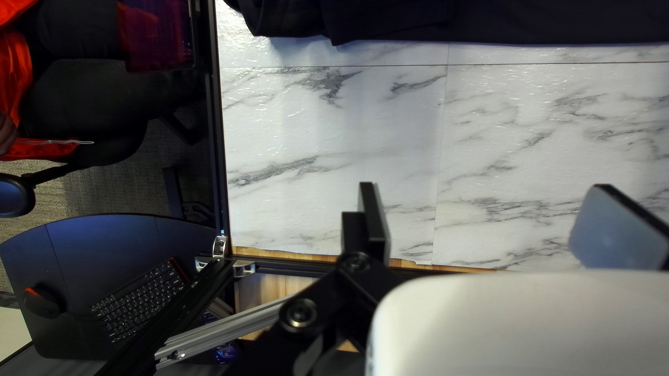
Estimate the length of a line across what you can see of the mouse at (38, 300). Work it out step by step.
Real span ≈ 10.1 cm
Edges: (23, 292), (59, 313)
Apparent span = sqrt((59 - 23)^2 + (313 - 292)^2) = 42 px
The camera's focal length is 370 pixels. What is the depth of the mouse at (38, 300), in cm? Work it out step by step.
Depth = focal length * real span / apparent span = 370 * 10.1 / 42 = 89.0 cm
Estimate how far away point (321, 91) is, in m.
0.497
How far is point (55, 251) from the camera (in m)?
0.895
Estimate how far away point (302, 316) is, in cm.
9.4
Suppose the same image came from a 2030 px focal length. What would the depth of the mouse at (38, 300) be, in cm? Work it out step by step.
Depth = focal length * real span / apparent span = 2030 * 10.1 / 42 = 488.2 cm
